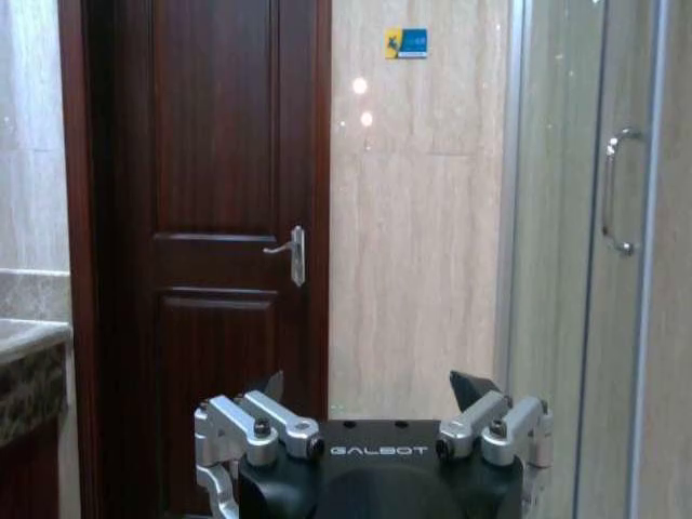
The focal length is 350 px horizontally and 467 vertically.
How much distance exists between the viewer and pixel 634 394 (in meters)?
0.570

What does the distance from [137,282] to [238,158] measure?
0.468 metres

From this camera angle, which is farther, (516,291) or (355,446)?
(516,291)

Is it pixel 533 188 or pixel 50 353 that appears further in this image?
pixel 50 353

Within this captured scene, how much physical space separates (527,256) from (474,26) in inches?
20.05

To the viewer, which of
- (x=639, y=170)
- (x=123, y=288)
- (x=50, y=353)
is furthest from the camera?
(x=123, y=288)

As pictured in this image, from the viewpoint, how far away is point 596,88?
2.075ft

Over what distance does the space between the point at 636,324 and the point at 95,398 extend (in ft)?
4.593

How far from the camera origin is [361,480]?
11.8 cm

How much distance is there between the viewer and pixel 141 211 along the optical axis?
3.853 ft

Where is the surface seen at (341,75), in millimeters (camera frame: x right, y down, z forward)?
(-22, -416, 1025)

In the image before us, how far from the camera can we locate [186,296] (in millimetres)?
1179

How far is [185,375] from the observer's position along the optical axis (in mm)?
1195

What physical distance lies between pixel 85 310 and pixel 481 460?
4.240 feet

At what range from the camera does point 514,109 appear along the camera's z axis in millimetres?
970

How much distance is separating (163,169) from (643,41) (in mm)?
1246

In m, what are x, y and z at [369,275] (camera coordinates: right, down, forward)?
(0.061, 0.022, 1.043)

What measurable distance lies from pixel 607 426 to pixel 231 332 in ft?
3.335

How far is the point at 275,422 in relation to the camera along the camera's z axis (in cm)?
14.0

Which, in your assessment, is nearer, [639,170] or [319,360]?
[639,170]

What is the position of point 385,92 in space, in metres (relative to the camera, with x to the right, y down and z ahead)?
(0.106, -0.376, 1.018)

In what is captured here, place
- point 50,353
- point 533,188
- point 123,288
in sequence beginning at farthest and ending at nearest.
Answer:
1. point 123,288
2. point 50,353
3. point 533,188

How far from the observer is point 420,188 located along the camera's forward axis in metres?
1.023
